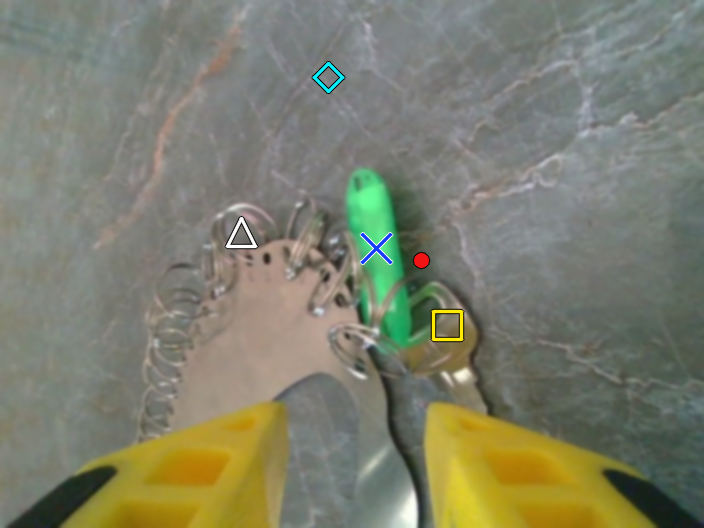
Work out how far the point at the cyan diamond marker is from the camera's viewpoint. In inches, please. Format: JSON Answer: {"answer_in": 5.1}
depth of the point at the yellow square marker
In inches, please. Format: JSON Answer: {"answer_in": 4.2}
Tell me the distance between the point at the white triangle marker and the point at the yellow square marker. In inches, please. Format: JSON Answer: {"answer_in": 3.5}
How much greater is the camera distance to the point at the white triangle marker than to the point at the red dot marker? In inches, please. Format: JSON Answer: {"answer_in": 2.0}
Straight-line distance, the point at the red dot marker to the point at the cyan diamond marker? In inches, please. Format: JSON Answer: {"answer_in": 2.5}
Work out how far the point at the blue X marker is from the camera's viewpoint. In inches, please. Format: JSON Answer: {"answer_in": 4.3}
